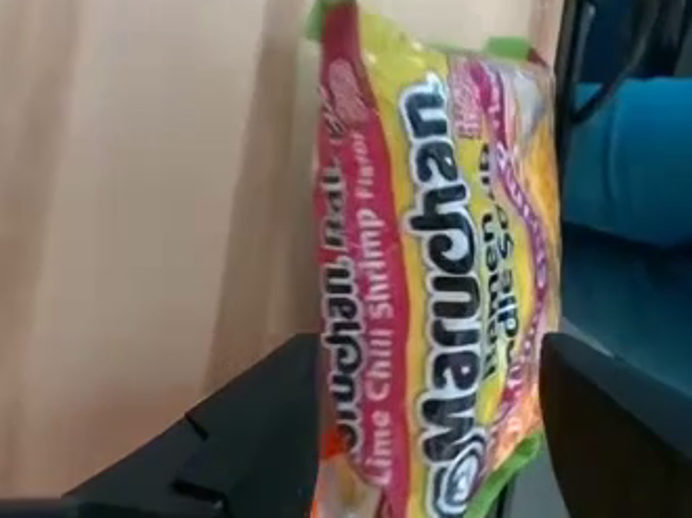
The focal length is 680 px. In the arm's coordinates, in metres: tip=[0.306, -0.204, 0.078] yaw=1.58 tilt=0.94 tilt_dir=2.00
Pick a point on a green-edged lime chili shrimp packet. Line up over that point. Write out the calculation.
Green-edged lime chili shrimp packet: at (424, 284)
Going straight down, the gripper lands at: (180, 332)
Offset right in the picture ≈ 0.025 m
Offset up in the picture ≈ 0.011 m
Picture right, in the arm's axes = (cos(yaw), sin(yaw)) = (cos(1.58), sin(1.58)) = (-0.009, 1.000)
Picture up, in the arm's axes = (-sin(yaw), cos(yaw)) = (-1.000, -0.009)
Move = offset right · picture right + offset up · picture up = 0.025 · (-0.009, 1.000) + 0.011 · (-1.000, -0.009) = (-0.011, 0.025) m
Target = tip + move = (0.306, -0.204) + (-0.011, 0.025) = (0.295, -0.179) m
Length of the move = √((-0.011)² + 0.025²) = 0.027 m
Lined up to begin with (within 0.02 m)? 0.027 ≥ 0.02, so no
